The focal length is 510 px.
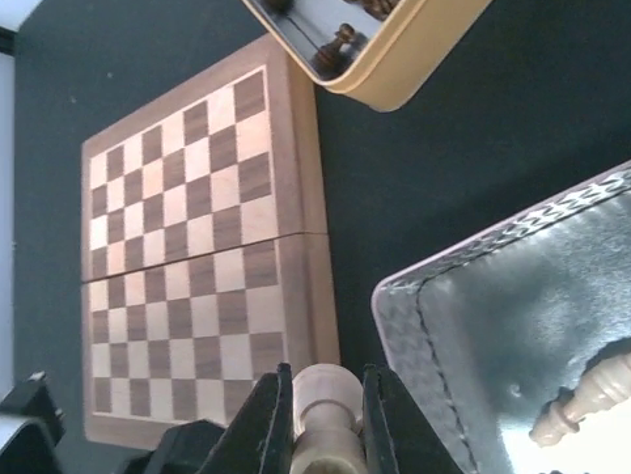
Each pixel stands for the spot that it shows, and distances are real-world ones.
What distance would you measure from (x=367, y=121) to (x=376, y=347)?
138 millimetres

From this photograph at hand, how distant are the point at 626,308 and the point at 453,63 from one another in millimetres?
153

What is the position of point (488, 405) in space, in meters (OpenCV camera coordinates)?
(0.086, 0.084, 0.257)

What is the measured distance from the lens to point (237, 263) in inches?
13.79

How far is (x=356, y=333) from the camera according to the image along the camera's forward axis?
0.315 metres

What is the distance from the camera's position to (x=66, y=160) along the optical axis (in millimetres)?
596

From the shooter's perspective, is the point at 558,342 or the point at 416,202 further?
the point at 416,202

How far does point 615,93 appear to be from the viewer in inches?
9.06

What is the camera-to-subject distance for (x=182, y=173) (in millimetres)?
399

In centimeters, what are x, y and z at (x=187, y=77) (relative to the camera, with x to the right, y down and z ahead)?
(-11.2, -14.0, 44.6)

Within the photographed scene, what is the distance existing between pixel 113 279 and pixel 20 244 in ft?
0.993

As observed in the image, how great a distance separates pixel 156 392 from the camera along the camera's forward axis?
1.329ft

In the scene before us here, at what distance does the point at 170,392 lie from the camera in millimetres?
393

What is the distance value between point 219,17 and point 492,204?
28.9cm

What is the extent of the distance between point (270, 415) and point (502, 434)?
0.216 meters

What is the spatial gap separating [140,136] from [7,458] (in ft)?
1.178

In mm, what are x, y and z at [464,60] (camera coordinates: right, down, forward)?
(82, -97, 279)

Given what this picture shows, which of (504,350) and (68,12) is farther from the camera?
(68,12)

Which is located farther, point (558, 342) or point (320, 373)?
point (558, 342)

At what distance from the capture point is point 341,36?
0.315m

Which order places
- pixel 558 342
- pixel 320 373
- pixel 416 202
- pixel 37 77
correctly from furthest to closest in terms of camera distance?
pixel 37 77
pixel 416 202
pixel 558 342
pixel 320 373

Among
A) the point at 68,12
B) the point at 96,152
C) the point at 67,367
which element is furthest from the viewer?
the point at 68,12

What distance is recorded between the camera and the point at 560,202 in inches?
8.17
